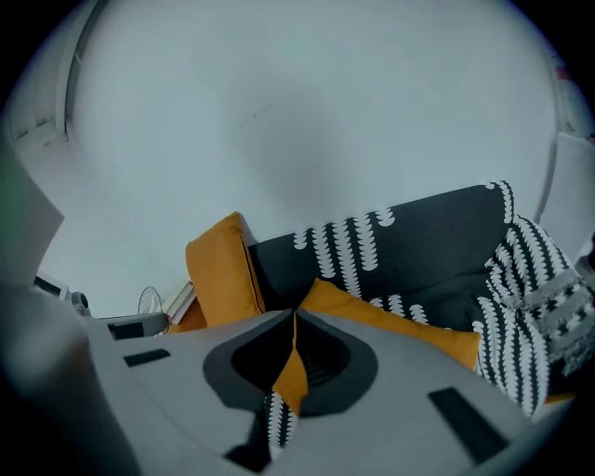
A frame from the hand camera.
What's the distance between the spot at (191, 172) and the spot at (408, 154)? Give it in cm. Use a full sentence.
In the real scene, the spot at (191, 172) and the spot at (408, 154) are separated by 66.7 cm, point to point.

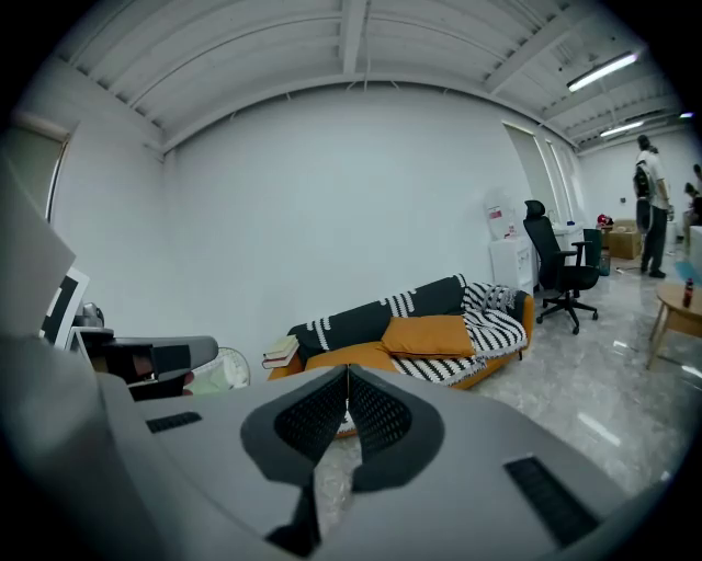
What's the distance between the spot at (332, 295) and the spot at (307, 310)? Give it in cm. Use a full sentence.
In the real scene, the spot at (332, 295) and the spot at (307, 310) are separated by 23.2 cm, point to point.

